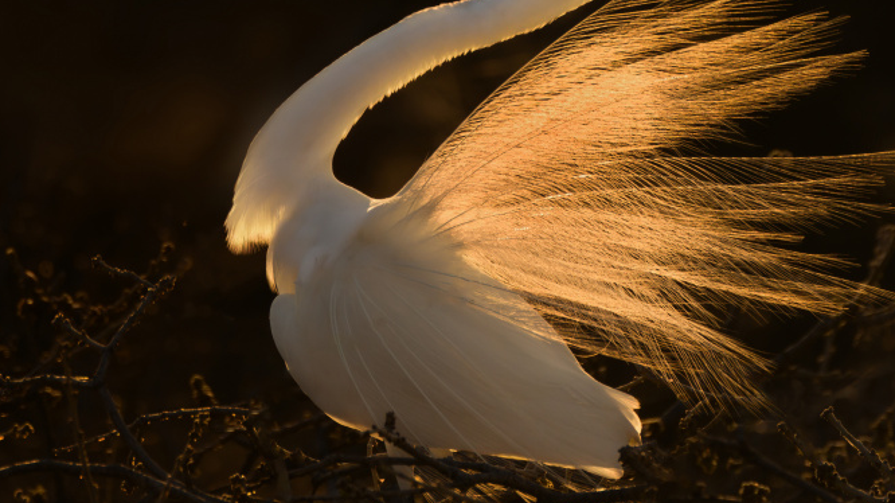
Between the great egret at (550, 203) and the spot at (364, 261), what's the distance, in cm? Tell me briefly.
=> About 17 cm apart.
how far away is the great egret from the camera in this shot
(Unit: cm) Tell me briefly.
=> Looks like 172 cm.
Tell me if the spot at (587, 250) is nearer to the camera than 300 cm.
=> Yes
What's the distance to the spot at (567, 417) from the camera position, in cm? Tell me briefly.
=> Maybe 166 cm.
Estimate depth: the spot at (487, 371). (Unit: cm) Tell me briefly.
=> Maybe 169 cm.
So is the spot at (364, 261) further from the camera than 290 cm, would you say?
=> No
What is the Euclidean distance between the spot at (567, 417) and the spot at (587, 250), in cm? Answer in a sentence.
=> That's roughly 14 cm.
